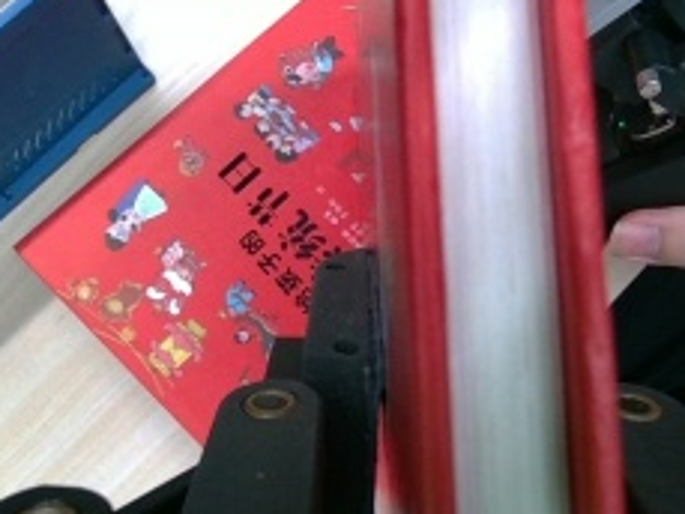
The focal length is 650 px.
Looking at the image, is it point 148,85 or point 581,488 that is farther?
point 148,85

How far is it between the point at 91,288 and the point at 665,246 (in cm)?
21.7

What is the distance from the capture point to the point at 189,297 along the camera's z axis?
0.273m

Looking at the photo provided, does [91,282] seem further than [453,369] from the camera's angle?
Yes

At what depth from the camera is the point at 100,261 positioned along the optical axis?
272mm

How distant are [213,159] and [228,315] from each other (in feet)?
0.219

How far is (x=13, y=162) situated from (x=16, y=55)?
68mm

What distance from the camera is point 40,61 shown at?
243 mm

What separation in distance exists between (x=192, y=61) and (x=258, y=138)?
60 mm

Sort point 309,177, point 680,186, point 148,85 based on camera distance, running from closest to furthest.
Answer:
point 680,186 < point 309,177 < point 148,85

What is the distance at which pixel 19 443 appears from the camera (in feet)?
0.952

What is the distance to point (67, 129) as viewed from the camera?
0.972ft

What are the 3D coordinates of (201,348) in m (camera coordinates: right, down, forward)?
(-0.058, 0.038, 0.271)

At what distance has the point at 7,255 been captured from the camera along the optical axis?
0.975 feet

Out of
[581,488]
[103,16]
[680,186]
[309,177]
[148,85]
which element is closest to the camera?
[581,488]

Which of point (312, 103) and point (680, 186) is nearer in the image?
point (680, 186)

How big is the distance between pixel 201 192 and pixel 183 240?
0.071ft

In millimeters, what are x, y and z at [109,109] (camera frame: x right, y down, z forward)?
(-106, -67, 301)

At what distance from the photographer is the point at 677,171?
19.2 centimetres

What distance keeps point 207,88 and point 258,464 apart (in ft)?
0.798

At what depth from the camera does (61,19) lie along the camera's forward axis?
0.766 feet

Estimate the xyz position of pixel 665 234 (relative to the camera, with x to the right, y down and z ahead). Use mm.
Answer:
(103, -7, 203)

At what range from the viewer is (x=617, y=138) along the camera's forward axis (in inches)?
8.03
